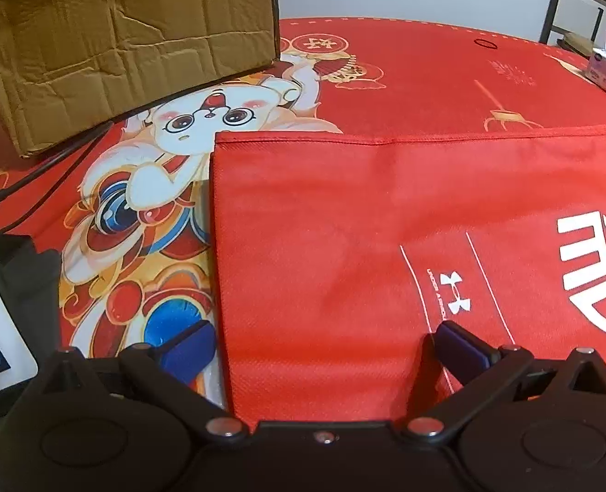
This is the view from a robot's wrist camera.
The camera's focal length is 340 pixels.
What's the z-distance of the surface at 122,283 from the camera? about 17.8 cm
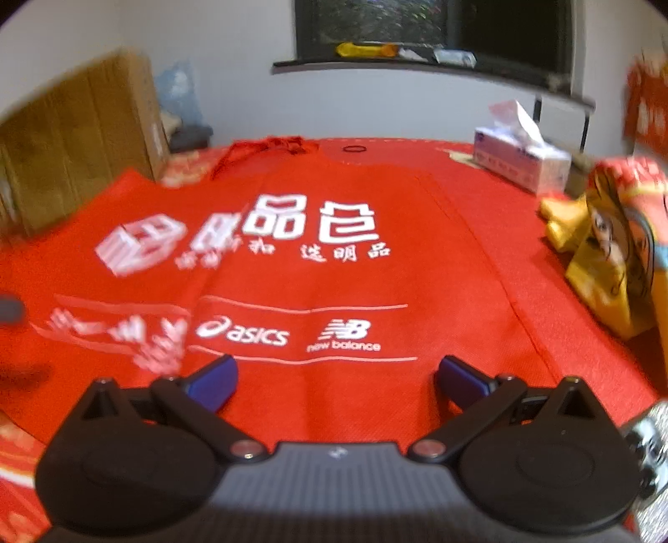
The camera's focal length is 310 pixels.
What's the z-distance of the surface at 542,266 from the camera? about 23.6 cm
